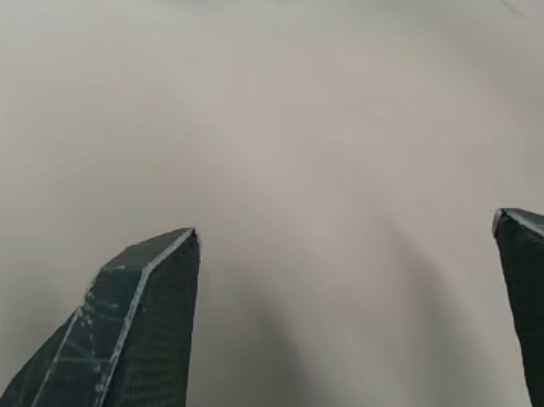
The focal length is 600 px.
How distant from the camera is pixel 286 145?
0.15 metres

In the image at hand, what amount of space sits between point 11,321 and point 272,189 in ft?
0.20

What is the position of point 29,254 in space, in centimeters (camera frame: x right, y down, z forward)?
(-5.0, 1.1, 12.5)

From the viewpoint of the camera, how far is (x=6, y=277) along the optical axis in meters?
0.12

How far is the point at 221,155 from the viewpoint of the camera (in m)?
0.15

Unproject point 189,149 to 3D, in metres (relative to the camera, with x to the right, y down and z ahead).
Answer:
(-0.020, -0.013, 0.146)

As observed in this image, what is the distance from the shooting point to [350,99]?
0.16m

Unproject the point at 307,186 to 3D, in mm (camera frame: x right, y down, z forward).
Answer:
(9, -4, 142)

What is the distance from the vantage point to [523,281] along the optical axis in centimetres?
9.3

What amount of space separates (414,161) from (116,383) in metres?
0.10

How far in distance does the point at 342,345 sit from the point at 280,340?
1.2 cm

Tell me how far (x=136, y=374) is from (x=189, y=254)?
1.42 inches

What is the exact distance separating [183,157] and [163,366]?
0.07 m

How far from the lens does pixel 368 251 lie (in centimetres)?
13.1

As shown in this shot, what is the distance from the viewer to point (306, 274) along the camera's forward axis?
12.6 centimetres

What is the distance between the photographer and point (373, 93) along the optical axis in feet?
0.53

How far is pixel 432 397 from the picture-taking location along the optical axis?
110mm
